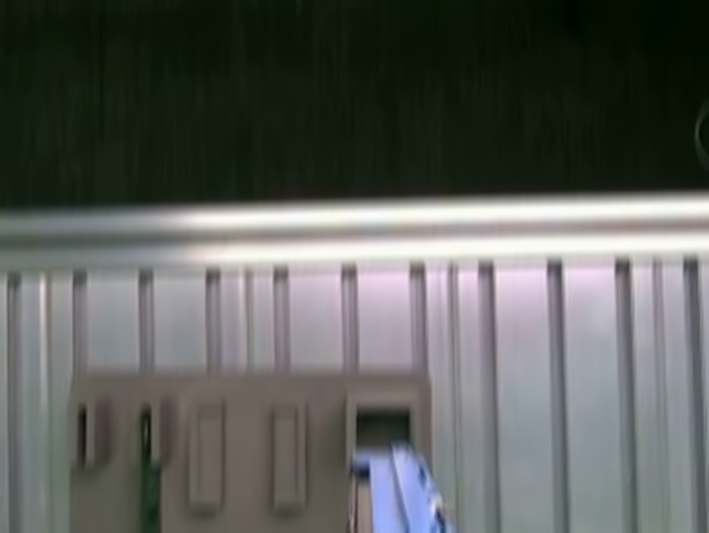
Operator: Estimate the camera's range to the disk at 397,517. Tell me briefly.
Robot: Maybe 18.1 centimetres.
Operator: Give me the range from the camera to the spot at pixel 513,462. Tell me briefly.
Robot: Looks like 41.0 centimetres.
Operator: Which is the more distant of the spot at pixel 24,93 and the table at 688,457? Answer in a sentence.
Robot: The more distant is the spot at pixel 24,93.
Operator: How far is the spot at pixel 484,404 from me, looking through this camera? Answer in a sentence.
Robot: The depth is 41.3 centimetres.
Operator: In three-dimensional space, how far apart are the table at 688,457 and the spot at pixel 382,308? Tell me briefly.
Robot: roughly 19.7 centimetres
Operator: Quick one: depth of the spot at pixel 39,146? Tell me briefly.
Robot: Roughly 127.8 centimetres.
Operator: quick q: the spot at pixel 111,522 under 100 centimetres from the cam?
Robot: Yes
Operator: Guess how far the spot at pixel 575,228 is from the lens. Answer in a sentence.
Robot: It's 42.0 centimetres away.
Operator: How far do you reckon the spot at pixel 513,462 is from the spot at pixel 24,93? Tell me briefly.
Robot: Around 118.2 centimetres.
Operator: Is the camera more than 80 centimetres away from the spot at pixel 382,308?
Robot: No
